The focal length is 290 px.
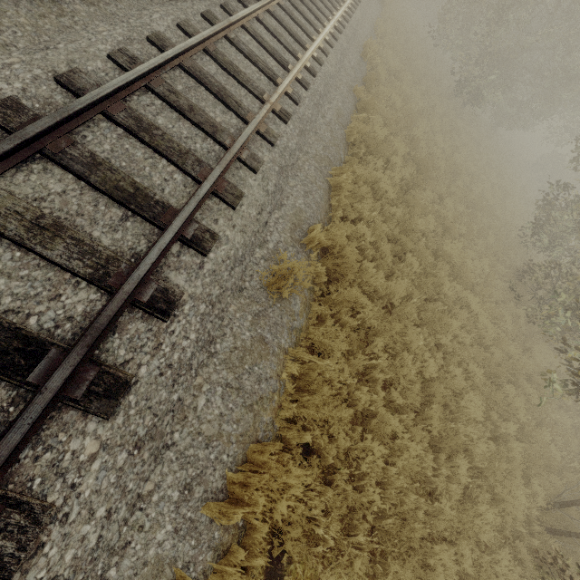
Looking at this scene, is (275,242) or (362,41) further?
(362,41)

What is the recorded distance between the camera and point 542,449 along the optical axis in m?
7.24

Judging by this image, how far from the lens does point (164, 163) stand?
152 inches

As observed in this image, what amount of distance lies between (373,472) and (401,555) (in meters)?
1.09

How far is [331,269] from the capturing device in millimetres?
5664

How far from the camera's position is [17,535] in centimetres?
192

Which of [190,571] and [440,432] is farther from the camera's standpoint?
[440,432]

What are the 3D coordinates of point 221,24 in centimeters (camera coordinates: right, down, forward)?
(-134, -520, 567)

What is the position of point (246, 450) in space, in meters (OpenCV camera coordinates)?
(-0.49, 1.78, 3.21)

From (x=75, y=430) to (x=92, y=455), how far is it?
0.25 metres

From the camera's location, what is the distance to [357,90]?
957cm

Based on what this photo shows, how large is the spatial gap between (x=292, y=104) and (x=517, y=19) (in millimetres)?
19270

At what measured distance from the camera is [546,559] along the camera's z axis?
5.75 meters

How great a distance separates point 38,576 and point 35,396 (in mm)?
1165

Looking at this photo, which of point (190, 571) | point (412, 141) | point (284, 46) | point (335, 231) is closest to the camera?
point (190, 571)

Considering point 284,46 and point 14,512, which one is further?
point 284,46

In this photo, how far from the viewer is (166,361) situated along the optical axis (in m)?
2.93

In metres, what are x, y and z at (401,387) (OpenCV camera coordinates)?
(2.07, 1.80, 5.37)

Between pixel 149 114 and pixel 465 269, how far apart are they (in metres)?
9.04

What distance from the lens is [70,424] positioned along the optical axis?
232 centimetres

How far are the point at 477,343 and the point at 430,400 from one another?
11.8 feet

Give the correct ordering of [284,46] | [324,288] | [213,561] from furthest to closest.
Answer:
[284,46] → [324,288] → [213,561]

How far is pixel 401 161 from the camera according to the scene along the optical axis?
382 inches
